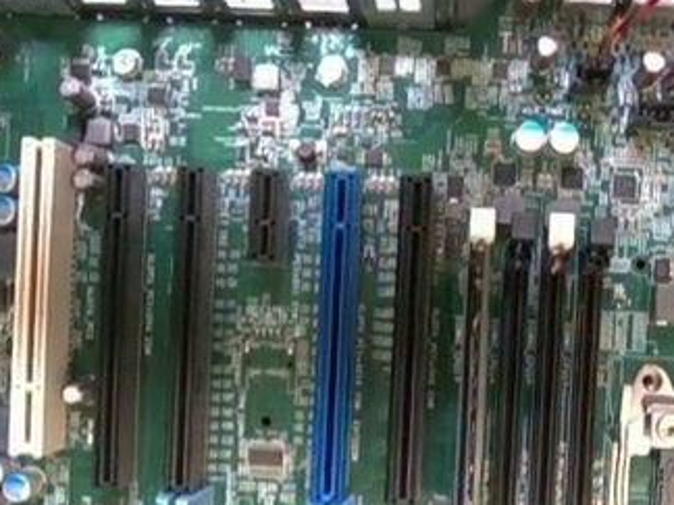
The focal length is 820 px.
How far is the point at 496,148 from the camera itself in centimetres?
22.9

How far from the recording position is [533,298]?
224 millimetres

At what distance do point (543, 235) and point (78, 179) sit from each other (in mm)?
127

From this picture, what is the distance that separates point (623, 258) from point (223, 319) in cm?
11.4

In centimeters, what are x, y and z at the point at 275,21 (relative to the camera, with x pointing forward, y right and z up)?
(24.0, -1.7, 6.4)

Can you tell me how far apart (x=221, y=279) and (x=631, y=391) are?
0.119 m

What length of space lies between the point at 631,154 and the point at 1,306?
18.3cm

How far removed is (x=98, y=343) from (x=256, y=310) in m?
0.045

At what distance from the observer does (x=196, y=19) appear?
0.244 metres

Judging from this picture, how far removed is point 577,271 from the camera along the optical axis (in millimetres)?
221

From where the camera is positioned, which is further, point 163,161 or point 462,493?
point 163,161

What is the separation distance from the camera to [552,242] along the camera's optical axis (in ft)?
0.683

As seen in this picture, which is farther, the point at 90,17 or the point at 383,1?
the point at 90,17

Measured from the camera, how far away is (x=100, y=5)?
241 millimetres

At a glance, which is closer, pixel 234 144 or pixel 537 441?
pixel 537 441

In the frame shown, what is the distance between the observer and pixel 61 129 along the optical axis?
245mm

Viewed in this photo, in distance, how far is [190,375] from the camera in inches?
8.89

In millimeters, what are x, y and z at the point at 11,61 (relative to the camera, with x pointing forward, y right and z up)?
(249, -92, 54)

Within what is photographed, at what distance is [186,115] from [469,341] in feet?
0.336

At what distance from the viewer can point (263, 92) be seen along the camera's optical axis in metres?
0.239

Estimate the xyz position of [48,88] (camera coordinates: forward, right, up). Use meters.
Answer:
(0.247, -0.081, 0.046)
